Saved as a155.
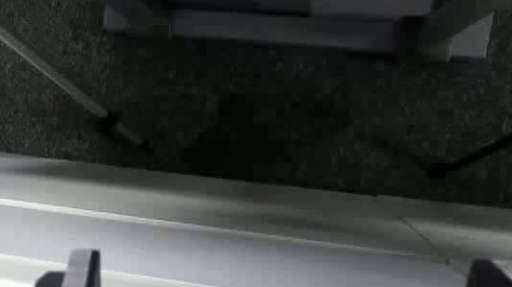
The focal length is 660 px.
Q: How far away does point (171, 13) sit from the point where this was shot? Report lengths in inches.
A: 43.0 inches.
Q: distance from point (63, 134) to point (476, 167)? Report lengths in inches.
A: It's about 27.1 inches.
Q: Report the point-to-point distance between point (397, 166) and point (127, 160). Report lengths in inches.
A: Close to 17.7 inches.
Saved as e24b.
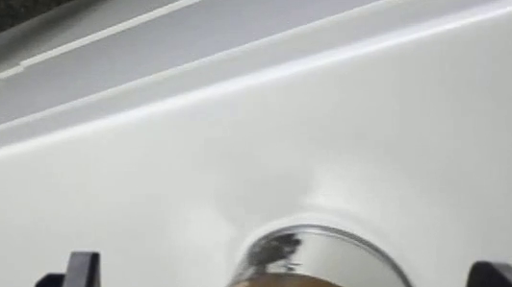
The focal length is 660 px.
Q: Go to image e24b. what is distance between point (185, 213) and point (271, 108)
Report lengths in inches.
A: About 2.6 inches, straight-line.
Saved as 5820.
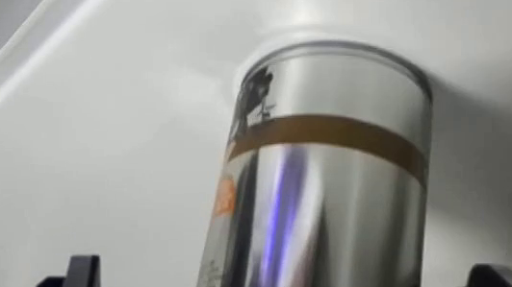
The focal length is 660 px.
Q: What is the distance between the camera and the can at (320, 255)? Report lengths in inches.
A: About 8.0 inches.
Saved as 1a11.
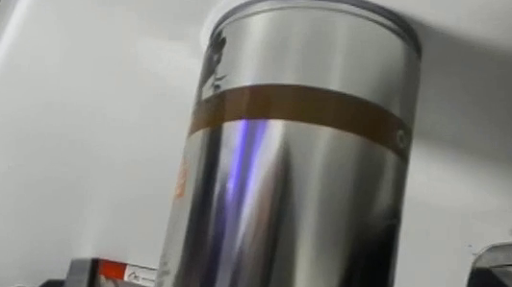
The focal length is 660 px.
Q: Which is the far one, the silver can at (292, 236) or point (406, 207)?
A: Point (406, 207) is the more distant one.
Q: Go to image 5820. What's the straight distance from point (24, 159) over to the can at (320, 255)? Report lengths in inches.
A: My estimate is 8.8 inches.
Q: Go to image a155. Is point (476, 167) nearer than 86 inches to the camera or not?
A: yes
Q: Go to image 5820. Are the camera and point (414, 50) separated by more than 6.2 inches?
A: yes
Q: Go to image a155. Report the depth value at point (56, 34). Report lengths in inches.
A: That's 45.6 inches.
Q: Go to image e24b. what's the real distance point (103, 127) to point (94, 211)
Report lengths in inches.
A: Somewhere around 1.8 inches.
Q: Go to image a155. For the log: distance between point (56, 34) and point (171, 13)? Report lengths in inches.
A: Just about 8.9 inches.
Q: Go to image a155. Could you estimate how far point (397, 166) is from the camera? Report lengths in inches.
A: 43.7 inches, roughly.
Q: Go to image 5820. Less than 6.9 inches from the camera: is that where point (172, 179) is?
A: no
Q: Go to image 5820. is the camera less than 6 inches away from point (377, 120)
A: no
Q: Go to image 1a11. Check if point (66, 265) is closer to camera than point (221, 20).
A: no
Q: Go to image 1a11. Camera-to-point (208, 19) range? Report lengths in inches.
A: Point (208, 19) sits about 9.4 inches away.
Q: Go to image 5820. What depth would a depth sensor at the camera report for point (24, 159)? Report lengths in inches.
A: About 14.4 inches.
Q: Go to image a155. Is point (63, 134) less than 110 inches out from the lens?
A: yes
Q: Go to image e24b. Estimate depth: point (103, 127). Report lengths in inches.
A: It's about 10.7 inches away.
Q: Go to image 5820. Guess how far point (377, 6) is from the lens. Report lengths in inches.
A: Around 9.1 inches.
